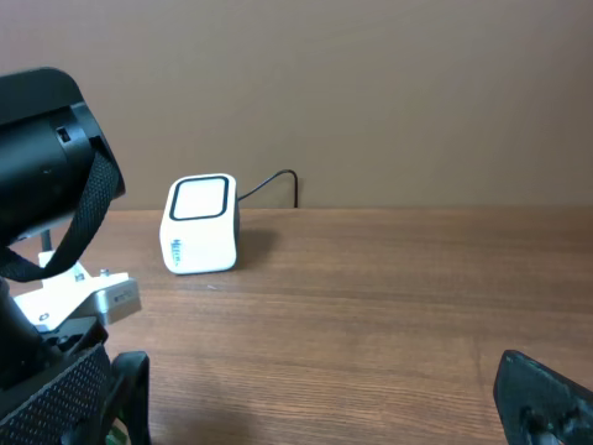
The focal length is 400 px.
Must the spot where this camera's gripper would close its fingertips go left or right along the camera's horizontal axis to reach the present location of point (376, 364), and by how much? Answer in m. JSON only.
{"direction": "right", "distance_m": 0.067}

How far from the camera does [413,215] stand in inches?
23.08

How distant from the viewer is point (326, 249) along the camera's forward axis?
0.523 metres

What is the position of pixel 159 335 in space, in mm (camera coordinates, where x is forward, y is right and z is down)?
(399, -135, 112)

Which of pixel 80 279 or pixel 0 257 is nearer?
pixel 0 257

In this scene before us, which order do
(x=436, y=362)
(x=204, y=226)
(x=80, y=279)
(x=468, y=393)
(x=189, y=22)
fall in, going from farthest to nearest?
(x=189, y=22) → (x=204, y=226) → (x=436, y=362) → (x=468, y=393) → (x=80, y=279)

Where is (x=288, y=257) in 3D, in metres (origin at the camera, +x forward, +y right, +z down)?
(0.512, -0.010, 0.045)

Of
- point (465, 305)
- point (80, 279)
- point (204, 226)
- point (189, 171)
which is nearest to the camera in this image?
point (80, 279)

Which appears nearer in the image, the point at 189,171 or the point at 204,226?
the point at 204,226

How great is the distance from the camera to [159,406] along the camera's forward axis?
0.320 meters

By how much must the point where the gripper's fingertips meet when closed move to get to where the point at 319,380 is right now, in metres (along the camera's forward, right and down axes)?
(0.234, 0.018, 0.095)

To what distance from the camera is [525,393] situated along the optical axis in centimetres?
8.2

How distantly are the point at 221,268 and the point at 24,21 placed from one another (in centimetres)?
48.6

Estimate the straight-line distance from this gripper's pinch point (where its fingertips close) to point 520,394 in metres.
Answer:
0.048

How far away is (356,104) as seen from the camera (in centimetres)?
56.1

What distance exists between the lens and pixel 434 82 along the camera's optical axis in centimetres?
52.8

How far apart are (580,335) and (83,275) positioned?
40.1cm

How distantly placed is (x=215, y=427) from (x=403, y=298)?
22.1 cm

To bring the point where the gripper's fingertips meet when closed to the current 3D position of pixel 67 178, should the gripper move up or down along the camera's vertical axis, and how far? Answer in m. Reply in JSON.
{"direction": "up", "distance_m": 0.052}

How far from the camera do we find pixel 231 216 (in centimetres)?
48.9

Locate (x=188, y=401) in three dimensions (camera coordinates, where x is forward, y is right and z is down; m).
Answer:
(0.321, -0.086, 0.143)

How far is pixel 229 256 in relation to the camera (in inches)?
19.30

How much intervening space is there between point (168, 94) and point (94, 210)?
1.605 feet

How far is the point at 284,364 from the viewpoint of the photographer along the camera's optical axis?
0.348m

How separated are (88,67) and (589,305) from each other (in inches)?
28.23

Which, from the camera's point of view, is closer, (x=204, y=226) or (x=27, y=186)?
(x=27, y=186)
